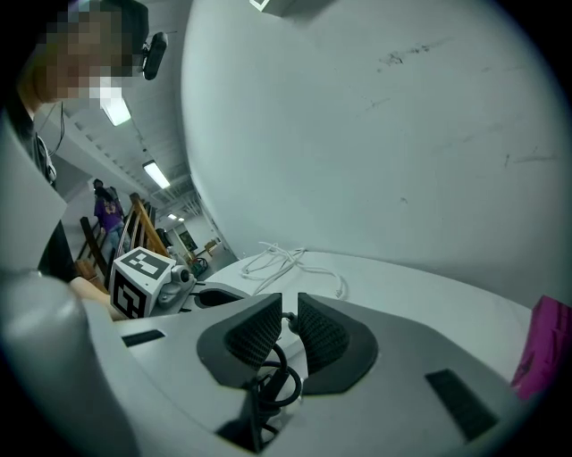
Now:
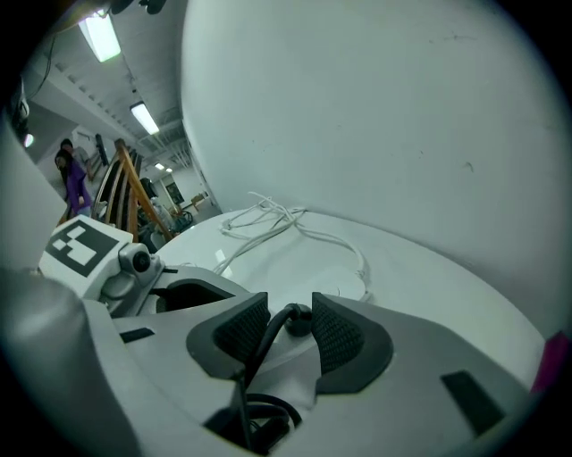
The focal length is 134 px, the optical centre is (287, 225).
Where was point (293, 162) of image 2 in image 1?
[289, 216]
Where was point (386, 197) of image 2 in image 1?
[355, 234]
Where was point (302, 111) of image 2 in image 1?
[287, 181]
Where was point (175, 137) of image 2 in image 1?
[185, 190]
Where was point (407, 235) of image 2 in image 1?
[378, 257]
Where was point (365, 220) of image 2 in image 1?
[347, 252]
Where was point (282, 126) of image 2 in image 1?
[276, 191]
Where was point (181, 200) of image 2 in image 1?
[195, 247]
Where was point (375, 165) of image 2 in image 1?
[341, 214]
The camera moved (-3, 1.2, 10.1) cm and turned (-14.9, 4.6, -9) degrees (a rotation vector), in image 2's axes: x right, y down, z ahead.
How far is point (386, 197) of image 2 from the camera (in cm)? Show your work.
Same point in image 1: (355, 234)
Lens distortion: too large to triangulate
Depth by eye ~ 18.1 cm
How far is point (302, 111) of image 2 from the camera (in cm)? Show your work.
Same point in image 1: (287, 181)
Lens distortion: too large to triangulate
Depth by eye ~ 20.8 cm
